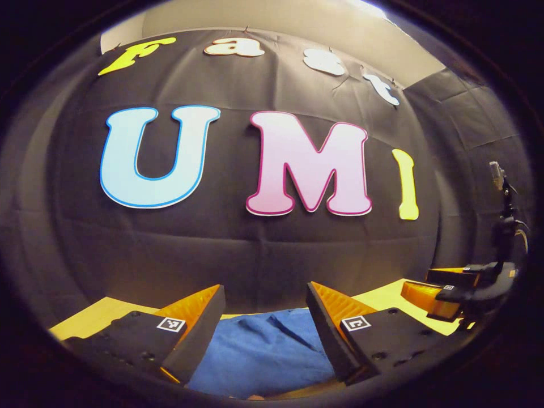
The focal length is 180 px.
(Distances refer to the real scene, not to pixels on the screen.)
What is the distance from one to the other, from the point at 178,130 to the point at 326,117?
407 mm

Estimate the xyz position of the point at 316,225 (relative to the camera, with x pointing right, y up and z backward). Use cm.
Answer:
(11.4, -6.2, -44.8)

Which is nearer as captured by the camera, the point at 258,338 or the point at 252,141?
the point at 258,338

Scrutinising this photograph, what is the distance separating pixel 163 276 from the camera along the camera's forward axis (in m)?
0.377

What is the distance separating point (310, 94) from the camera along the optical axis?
1.488 feet

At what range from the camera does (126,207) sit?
0.347m

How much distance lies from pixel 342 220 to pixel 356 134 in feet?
0.962

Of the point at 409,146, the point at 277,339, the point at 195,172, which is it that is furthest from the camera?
the point at 409,146

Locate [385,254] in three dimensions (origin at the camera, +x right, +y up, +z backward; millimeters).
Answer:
(379, -184, -497)

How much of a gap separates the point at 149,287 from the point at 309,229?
1.569 ft

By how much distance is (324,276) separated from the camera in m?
0.455

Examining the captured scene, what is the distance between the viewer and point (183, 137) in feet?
1.225

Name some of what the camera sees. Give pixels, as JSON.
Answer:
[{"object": "wooden table", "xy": [93, 319]}]

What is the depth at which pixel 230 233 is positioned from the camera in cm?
41.1

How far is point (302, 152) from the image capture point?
0.437 m

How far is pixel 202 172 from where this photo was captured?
1.285ft

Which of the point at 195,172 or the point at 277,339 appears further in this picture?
the point at 195,172

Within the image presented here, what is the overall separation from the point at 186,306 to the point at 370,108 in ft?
2.418
